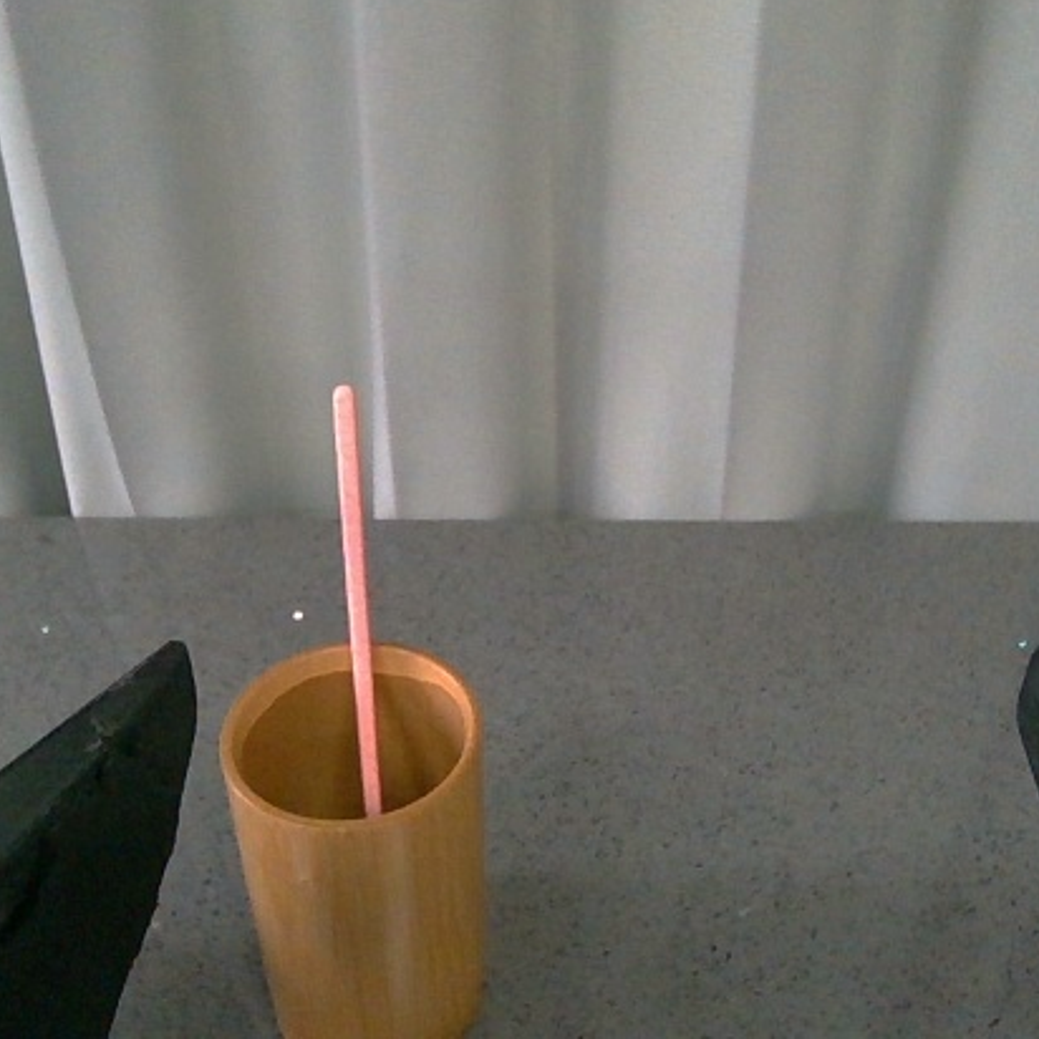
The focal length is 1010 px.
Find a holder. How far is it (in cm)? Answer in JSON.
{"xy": [349, 873], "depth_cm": 28.9}
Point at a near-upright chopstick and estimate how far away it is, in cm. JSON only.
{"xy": [356, 588], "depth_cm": 33.9}
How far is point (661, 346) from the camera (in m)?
0.588
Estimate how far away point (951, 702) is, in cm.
50.0
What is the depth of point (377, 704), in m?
0.353
